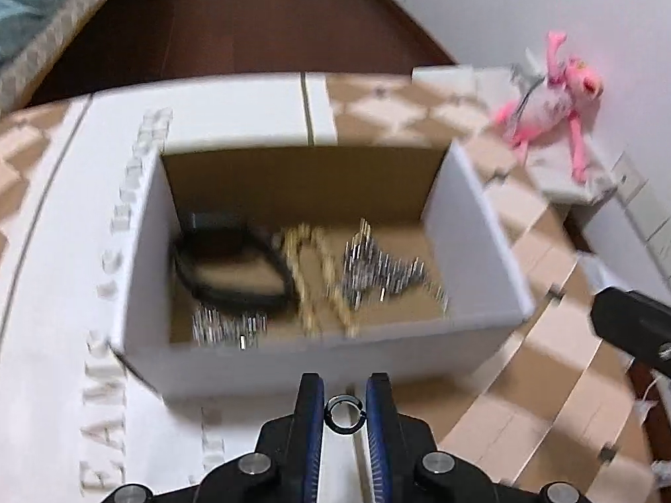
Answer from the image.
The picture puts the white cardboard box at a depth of 206 mm.
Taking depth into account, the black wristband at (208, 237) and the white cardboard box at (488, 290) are 162 mm apart.
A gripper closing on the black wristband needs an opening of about 67 mm.
